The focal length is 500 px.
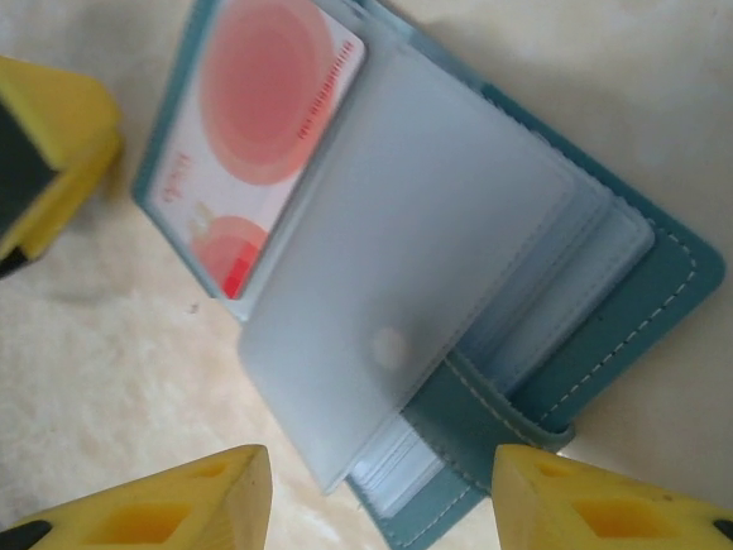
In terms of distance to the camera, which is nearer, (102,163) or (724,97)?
(724,97)

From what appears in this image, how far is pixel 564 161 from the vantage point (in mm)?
90

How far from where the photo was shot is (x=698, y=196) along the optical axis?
3.38 inches

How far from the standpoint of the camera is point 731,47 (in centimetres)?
8.1

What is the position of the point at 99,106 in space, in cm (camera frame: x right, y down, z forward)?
(-8.8, -5.6, 16.6)

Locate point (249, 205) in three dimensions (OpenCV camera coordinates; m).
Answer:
(-0.034, -0.020, 0.147)

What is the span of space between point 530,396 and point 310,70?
9.6 centimetres

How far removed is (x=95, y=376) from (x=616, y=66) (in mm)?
255

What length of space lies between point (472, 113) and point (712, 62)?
0.136 feet

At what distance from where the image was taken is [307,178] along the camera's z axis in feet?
0.43

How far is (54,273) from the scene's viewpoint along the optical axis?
0.881ft

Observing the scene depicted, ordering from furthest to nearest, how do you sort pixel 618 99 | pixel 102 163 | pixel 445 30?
pixel 102 163, pixel 445 30, pixel 618 99

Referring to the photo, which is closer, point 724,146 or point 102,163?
point 724,146

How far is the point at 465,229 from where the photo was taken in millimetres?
100

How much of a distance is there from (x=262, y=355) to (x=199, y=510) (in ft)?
0.25

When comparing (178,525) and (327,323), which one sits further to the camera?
(327,323)

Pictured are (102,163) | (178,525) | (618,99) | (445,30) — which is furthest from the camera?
(102,163)

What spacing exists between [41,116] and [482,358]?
13.9 centimetres

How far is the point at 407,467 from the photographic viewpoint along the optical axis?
121 millimetres

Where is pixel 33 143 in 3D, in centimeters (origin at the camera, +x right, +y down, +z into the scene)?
(-9.4, -3.7, 14.2)

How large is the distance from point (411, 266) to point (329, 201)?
29 mm

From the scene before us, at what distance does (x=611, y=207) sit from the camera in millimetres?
90

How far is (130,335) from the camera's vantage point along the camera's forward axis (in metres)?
0.22
